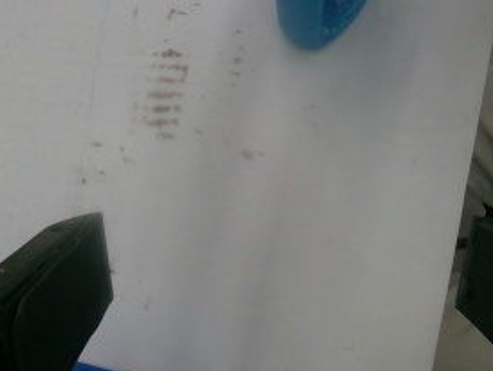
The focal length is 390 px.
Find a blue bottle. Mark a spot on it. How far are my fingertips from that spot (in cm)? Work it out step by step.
Where the fingertips would meet: at (277, 243), depth ≈ 11.4 cm
Blue bottle: at (315, 20), depth ≈ 25.2 cm
Ahead = object depth - fingertip depth = 25.2 - 11.4 = 13.8 cm
Right of the fingertips ≈ 3.6 cm
Down from the fingertips ≈ -13.4 cm
Distance = √(ahead² + right² + down²) = √(13.8² + 3.6² + (-13.4)²) = 19.6 cm
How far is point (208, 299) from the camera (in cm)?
30.6
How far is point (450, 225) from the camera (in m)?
0.28
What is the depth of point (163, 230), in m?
0.31
